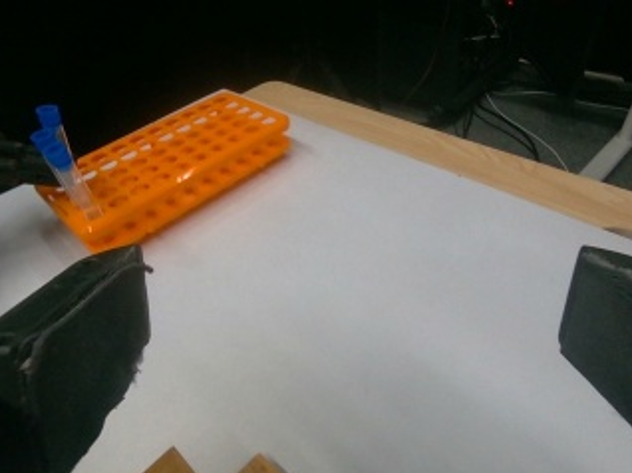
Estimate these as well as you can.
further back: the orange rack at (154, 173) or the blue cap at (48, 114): The orange rack
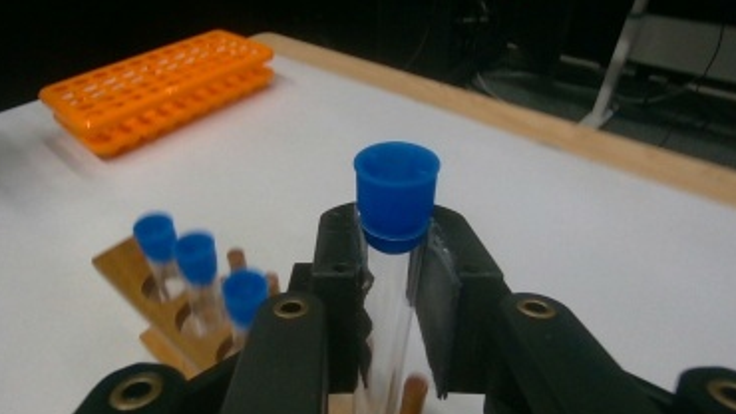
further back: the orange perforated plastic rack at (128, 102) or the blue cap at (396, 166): The orange perforated plastic rack
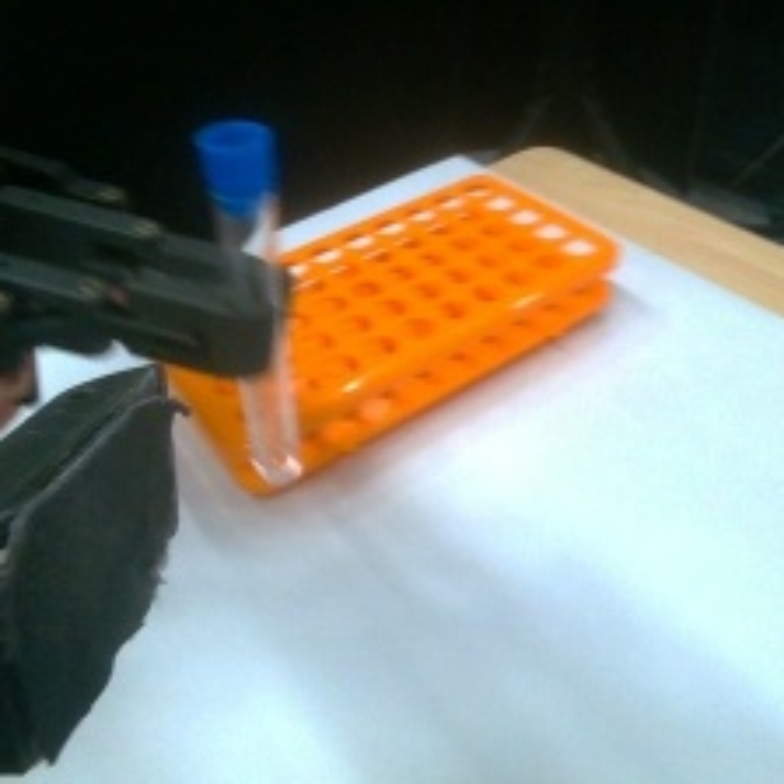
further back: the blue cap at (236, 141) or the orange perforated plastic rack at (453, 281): The orange perforated plastic rack
